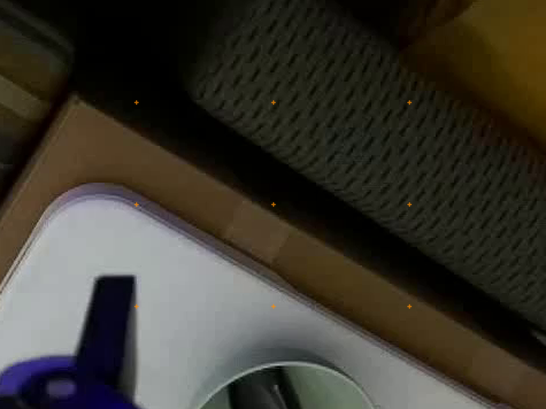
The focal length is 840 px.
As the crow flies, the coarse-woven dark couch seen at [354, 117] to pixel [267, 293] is 6 in.
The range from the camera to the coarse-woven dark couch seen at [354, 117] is 27 in.
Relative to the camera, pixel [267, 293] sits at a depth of 25 in.
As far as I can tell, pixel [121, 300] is 6 in from the camera.
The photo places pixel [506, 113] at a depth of 30 in.
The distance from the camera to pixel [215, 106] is 26 in.
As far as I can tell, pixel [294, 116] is 26 in from the camera.
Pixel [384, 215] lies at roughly 28 in from the camera.
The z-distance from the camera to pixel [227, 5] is 26 in.
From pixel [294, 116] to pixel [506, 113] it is 8 in.
